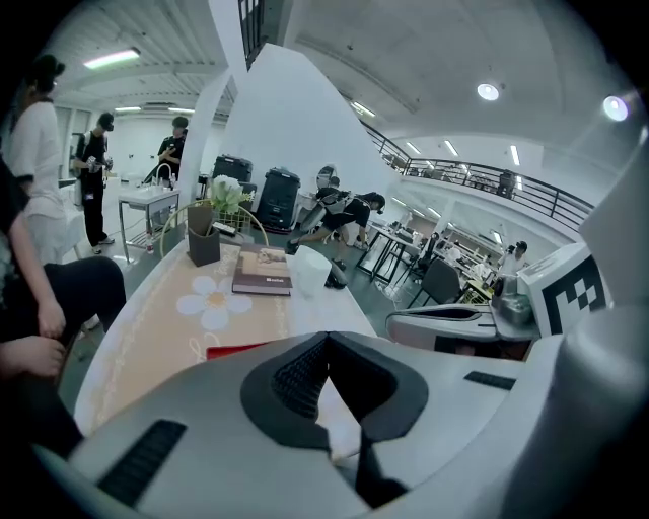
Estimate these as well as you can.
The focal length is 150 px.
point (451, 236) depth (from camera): 3941 mm.
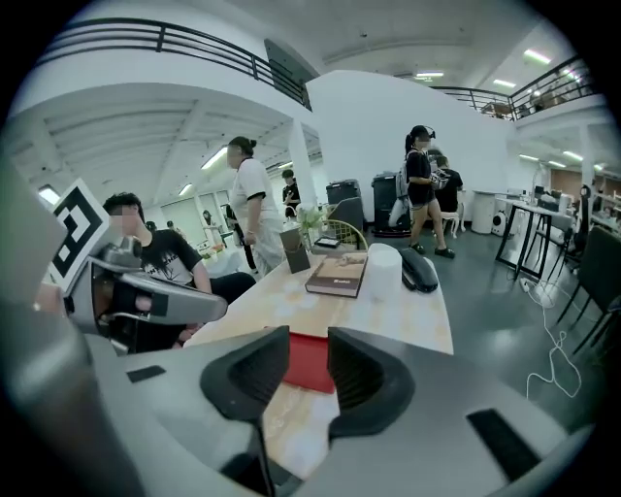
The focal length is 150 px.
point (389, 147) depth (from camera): 2155 mm.
